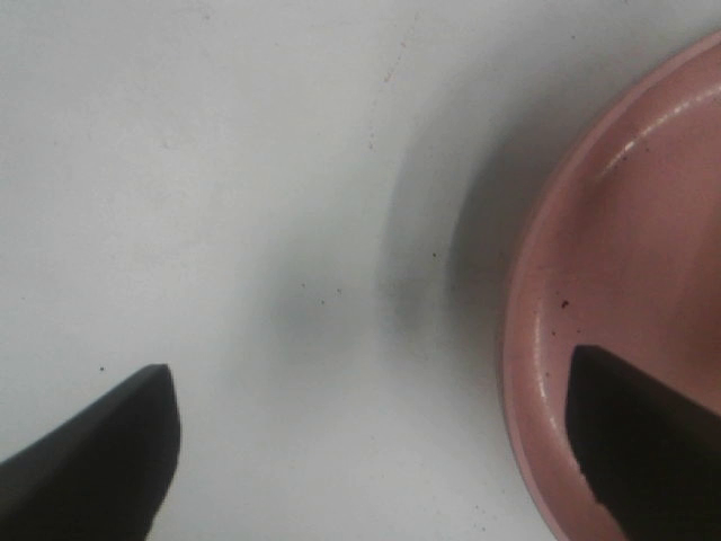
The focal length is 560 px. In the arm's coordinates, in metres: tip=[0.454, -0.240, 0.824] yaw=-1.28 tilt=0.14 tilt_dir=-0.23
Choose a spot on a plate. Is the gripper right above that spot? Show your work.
Plate: at (614, 283)
Where the gripper would land: (340, 284)
Gap right in the image ~ 0.093 m
Gap up in the image ~ 0.003 m
Image right, in the arm's axes = (cos(yaw), sin(yaw)) = (cos(-1.28), sin(-1.28)) = (0.287, -0.958)
Image up, in the arm's axes = (-sin(yaw), cos(yaw)) = (0.958, 0.287)
Move = gap right * image right + gap up * image up = 0.093 * (0.287, -0.958) + 0.003 * (0.958, 0.287) = (0.030, -0.088) m
New position = tip + move = (0.454, -0.240) + (0.030, -0.088) = (0.484, -0.328) m
Length of the move = sqrt(0.030**2 + (-0.088)**2) = 0.093 m
Lined up (within 0.02 m)? 0.093 >= 0.02, so no
